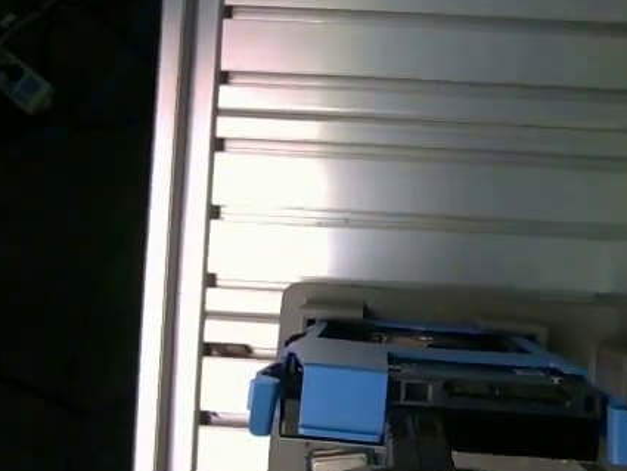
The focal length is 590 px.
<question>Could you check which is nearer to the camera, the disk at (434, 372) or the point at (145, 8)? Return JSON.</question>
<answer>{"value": "disk at (434, 372)"}</answer>
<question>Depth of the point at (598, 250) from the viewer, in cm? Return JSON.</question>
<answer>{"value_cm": 32}</answer>
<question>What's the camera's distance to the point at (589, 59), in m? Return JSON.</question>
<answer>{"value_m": 0.32}</answer>
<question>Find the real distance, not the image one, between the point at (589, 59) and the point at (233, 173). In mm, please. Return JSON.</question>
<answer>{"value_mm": 220}</answer>
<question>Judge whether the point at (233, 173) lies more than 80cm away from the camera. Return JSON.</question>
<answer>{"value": false}</answer>
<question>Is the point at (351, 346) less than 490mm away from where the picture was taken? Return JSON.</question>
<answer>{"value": true}</answer>
